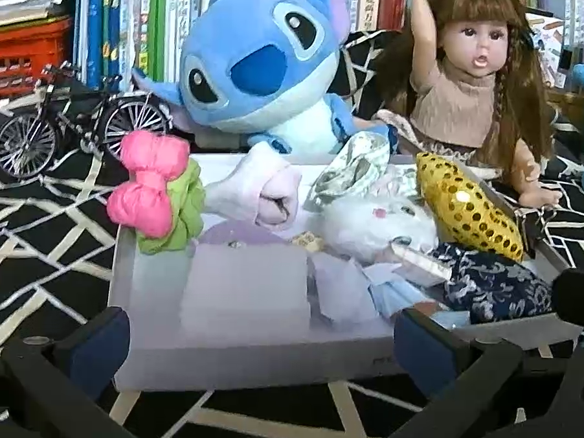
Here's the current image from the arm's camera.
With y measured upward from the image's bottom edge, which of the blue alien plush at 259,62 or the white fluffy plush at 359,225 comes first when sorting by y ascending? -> The white fluffy plush.
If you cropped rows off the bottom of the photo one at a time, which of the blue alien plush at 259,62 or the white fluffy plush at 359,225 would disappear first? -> The white fluffy plush.
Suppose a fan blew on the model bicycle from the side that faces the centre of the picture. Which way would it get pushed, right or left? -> Left.
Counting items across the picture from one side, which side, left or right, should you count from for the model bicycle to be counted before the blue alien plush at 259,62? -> Left.
